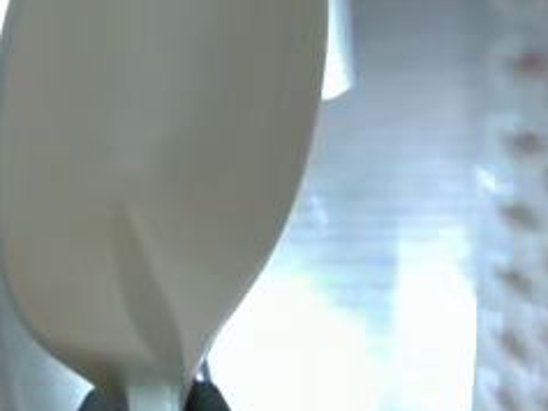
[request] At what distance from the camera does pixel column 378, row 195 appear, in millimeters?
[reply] 156 millimeters.
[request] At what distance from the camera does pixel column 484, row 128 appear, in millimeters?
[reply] 151 millimeters.
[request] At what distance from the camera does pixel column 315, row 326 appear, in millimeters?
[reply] 167 millimeters.
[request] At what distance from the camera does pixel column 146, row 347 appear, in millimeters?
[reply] 87 millimeters.
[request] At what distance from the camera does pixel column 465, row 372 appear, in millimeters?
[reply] 172 millimeters.
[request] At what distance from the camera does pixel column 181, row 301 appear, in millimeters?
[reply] 86 millimeters.
